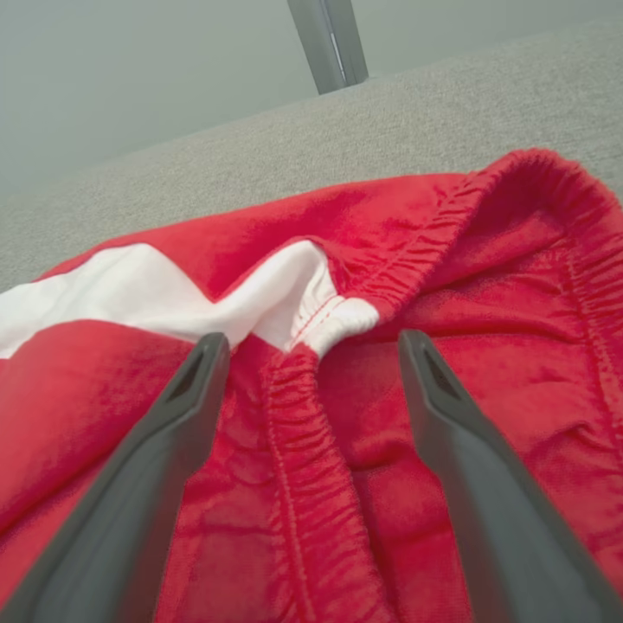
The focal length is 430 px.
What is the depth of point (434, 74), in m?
0.253
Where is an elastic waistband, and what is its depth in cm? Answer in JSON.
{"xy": [298, 372], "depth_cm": 10.7}
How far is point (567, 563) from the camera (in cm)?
5.6
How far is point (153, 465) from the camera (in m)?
0.070
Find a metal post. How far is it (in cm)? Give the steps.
Position in the image: (328, 43)
Edges: (303, 47), (357, 31)
Apparent size = sqrt((357 - 303)^2 + (47 - 31)^2) = 56 px
Real size: about 6.9 cm
Depth = focal length * real size / apparent size = 430 * 6.9 / 56 = 53.0 cm
